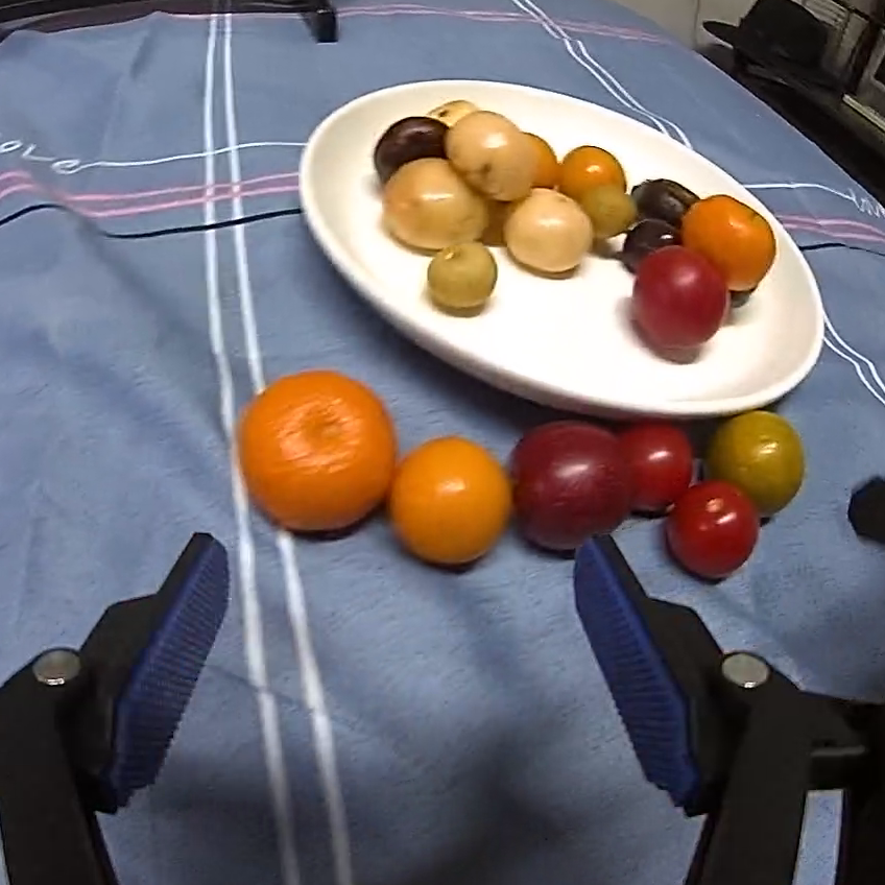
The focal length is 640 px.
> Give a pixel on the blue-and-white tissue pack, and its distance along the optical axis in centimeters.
I don't see the blue-and-white tissue pack anywhere in the frame.
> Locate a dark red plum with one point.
x=569, y=486
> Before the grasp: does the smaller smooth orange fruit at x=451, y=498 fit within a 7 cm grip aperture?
Yes
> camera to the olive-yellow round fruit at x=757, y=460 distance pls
From where the picture was taken, the olive-yellow round fruit at x=757, y=460 is about 19.0 cm away.
